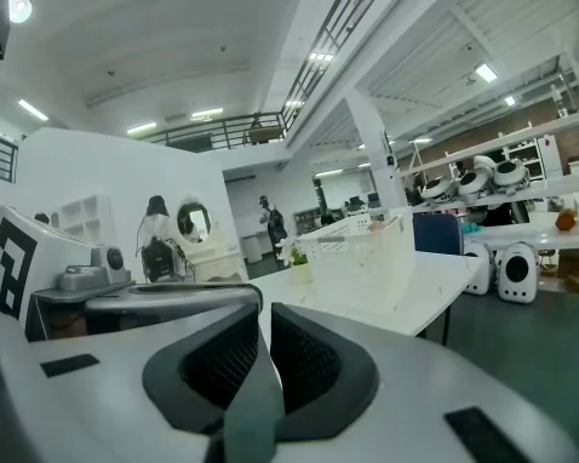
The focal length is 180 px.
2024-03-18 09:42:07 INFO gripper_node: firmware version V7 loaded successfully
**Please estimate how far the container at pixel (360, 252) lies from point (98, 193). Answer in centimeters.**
283

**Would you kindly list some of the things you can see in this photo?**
I can see a white table with a white bin on it, a small green plant, a mirror, a blue chair, shelves, ceiling lights and an upper-level railing.

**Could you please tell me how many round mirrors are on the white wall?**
One round mirror

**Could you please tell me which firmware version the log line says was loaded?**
The log line says that firmware version V7 was loaded.

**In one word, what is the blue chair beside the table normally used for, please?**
Sitting

